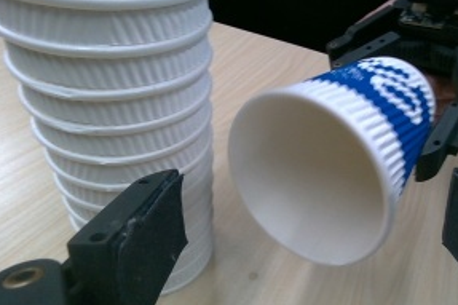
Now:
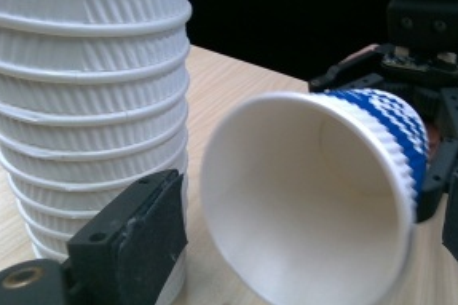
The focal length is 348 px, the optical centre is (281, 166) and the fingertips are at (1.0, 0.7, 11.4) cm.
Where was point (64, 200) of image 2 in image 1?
[99, 173]
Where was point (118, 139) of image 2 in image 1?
[148, 113]
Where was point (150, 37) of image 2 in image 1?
[175, 8]
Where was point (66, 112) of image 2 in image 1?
[97, 87]
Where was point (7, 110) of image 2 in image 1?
[41, 87]
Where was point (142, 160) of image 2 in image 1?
[171, 133]
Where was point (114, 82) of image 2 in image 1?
[141, 55]
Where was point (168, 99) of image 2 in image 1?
[193, 72]
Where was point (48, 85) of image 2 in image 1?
[79, 60]
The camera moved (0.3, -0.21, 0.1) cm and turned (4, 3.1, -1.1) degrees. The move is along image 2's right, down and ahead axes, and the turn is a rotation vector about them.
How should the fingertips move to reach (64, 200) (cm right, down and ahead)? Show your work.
Match in image 1: (99, 173)
Lens distortion: small
With the camera's turn undone = (99, 173) rotated by (-4, -3.1, 1.1) degrees = (73, 194)
Parallax in x = 73 - 64 = 9 px, too small to triangulate
Depth ≈ 13.7 cm
Right of the camera = (x - centre x) * depth / focal length = (64 - 281) * 13.7 / 348 = -8.5 cm
Down from the camera = (y - centre y) * depth / focal length = (200 - 166) * 13.7 / 348 = 1.3 cm
Offset = (right, down, depth) - fingertips = (-8.5, 1.3, 13.7) - (1.0, 0.7, 11.4) = (-9.5, 0.6, 2.3) cm
Is that point where the fingertips would close? no
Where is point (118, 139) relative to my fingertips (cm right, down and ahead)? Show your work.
Match in image 1: (148, 113)
Lens distortion: small
With the camera's turn undone = (148, 113) rotated by (-4, -3.1, 1.1) degrees = (128, 134)
Parallax in x = 128 - 118 = 10 px
Pixels from centre = 128 - 281 = -153 px
Depth = (focal length * move right - pixels from centre * move ahead) / parallax = (348 * 0.3 - (-153) * 0.1) / 10 = (104.4 - (-15.3)) / 10 = 119.7 / 10 = 12.0 cm
Right of the camera = (x - centre x) * depth / focal length = (118 - 281) * 12.0 / 348 = -5.6 cm
Down from the camera = (y - centre y) * depth / focal length = (139 - 166) * 12.0 / 348 = -0.9 cm
Offset = (right, down, depth) - fingertips = (-5.6, -0.9, 12.0) - (1.0, 0.7, 11.4) = (-6.6, -1.6, 0.6) cm
Is that point where the fingertips would close? no
